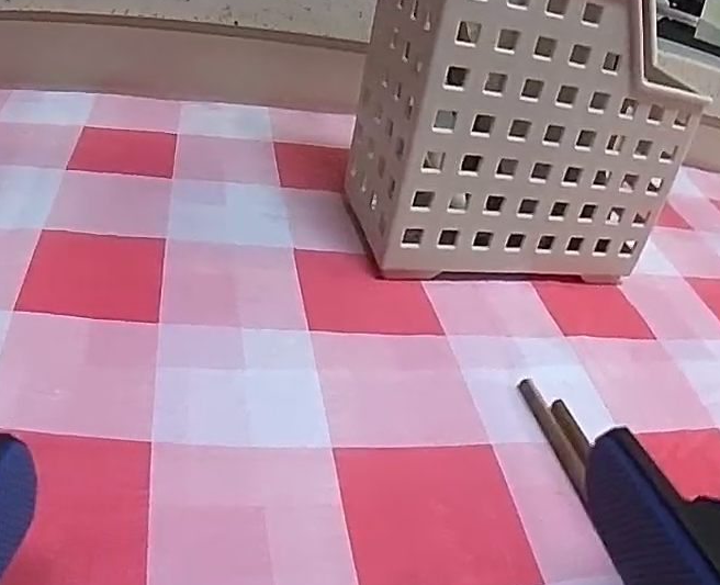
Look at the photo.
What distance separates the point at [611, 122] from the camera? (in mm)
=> Its depth is about 272mm.
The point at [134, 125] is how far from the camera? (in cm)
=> That's 37.5cm.
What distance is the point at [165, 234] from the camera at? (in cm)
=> It's about 29.1cm away.
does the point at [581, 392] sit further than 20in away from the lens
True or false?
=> false
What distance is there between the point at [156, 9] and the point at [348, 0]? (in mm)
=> Estimated: 116mm.
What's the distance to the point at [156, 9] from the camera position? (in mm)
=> Roughly 364mm.
